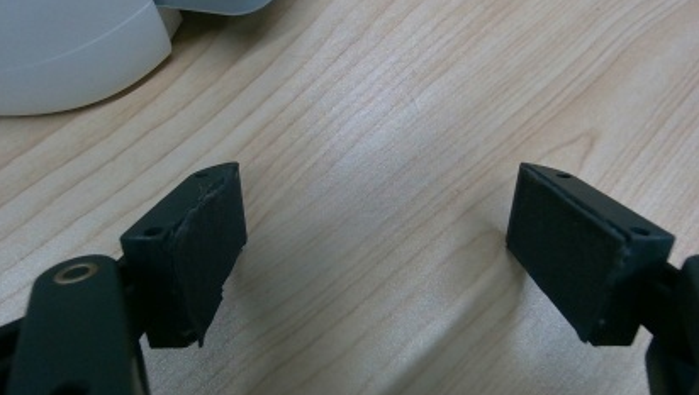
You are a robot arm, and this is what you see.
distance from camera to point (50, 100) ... 11.0 centimeters
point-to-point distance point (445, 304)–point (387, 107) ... 6.5 centimeters
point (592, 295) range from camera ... 6.8 centimeters
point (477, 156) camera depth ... 11.5 centimeters
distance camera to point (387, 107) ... 12.2 centimeters
